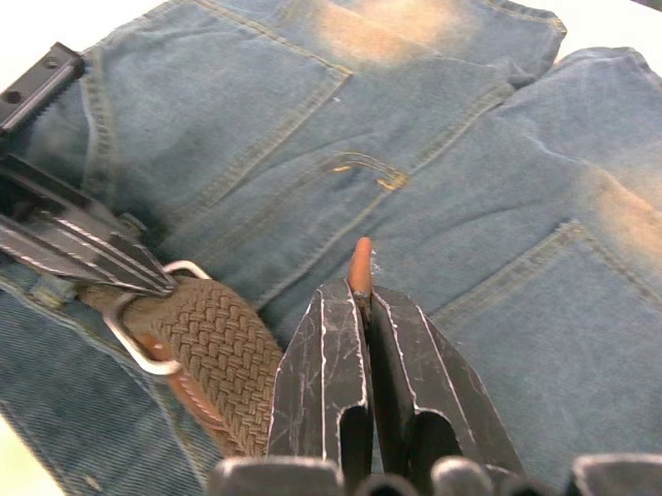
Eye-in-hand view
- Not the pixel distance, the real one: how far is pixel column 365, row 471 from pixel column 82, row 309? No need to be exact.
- approximately 168 mm
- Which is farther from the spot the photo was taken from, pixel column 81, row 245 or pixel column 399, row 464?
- pixel column 81, row 245
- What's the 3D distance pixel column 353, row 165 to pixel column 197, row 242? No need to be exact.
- approximately 103 mm
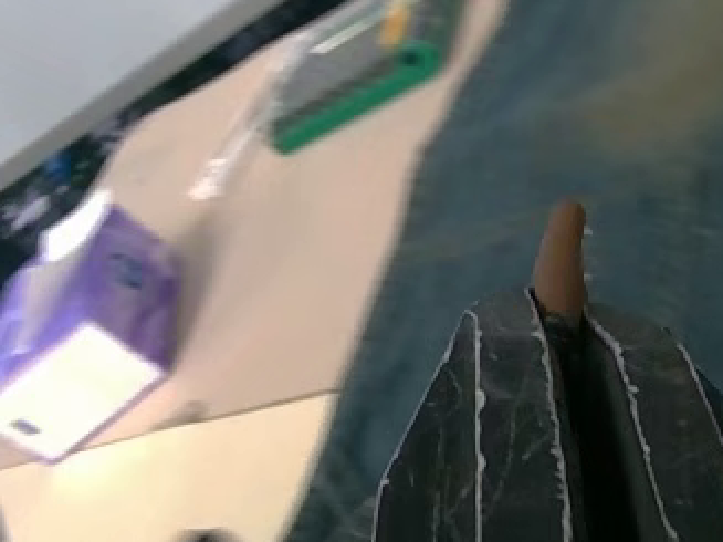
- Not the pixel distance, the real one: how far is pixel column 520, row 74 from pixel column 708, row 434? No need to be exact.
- approximately 380 mm
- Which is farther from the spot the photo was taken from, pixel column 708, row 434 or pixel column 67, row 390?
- pixel column 67, row 390
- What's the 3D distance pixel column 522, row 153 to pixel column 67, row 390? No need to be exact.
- approximately 295 mm
